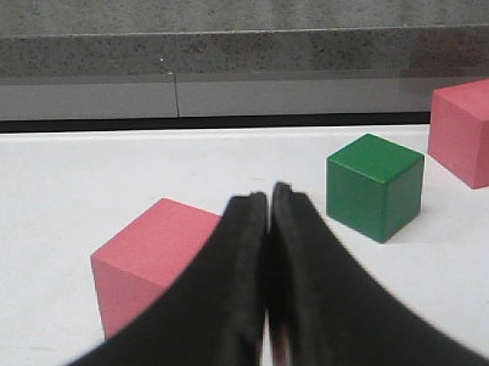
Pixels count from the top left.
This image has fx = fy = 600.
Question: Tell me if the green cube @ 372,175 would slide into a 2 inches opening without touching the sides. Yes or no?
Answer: No

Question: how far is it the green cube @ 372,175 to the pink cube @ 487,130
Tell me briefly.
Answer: Close to 4.2 inches.

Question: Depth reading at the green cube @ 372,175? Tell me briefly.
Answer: 15.4 inches from the camera.

